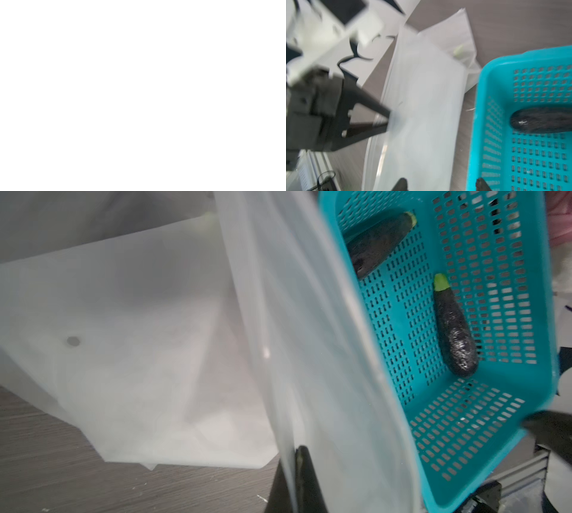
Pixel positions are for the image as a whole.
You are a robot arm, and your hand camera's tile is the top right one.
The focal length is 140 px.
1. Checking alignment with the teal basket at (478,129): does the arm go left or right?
right
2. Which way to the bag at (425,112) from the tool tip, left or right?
left
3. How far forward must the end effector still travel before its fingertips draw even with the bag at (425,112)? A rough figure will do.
13 cm
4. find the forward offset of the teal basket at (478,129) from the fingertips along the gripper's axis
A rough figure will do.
9 cm
